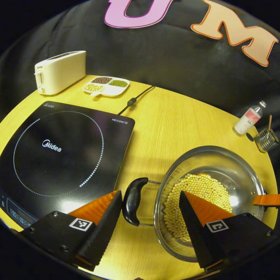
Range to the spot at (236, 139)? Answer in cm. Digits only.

36

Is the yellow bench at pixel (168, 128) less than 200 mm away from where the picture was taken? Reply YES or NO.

NO

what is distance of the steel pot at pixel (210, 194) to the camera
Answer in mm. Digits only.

194

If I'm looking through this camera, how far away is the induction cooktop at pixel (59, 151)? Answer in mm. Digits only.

178

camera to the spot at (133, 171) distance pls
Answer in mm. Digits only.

227

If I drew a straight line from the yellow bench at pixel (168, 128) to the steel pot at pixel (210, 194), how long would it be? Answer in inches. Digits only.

8

